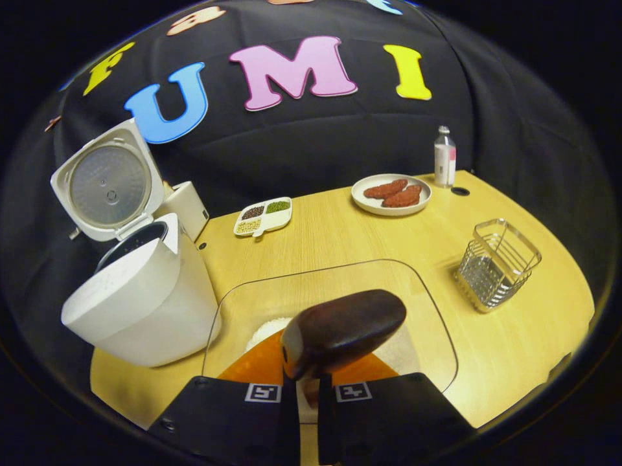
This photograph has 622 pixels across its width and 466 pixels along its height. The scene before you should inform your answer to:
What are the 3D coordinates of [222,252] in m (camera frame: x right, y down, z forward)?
(-0.211, 0.051, 0.463)

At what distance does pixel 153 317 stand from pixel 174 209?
0.39 metres

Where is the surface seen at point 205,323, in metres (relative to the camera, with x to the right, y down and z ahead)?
(-0.139, 0.135, 0.224)

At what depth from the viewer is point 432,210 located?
41.5 centimetres

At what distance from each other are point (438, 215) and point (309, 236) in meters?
0.29

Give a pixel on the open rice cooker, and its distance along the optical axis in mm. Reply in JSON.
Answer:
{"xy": [139, 304], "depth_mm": 143}

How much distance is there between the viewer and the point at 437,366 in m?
0.15

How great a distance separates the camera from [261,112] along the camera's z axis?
524mm

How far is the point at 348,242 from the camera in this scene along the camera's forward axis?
0.39m

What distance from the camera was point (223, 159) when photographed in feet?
1.96

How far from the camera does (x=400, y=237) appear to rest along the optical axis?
36.7 centimetres

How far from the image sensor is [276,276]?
0.36 meters

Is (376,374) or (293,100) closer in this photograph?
(376,374)

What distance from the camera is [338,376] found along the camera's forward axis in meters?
0.07

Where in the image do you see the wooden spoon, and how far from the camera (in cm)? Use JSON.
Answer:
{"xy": [340, 333], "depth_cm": 6.3}

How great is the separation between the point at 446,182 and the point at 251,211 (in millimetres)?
566

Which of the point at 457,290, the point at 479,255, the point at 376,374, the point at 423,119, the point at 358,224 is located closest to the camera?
the point at 376,374

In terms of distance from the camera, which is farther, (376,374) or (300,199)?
(300,199)

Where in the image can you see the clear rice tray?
(434,310)

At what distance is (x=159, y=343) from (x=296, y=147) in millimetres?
660
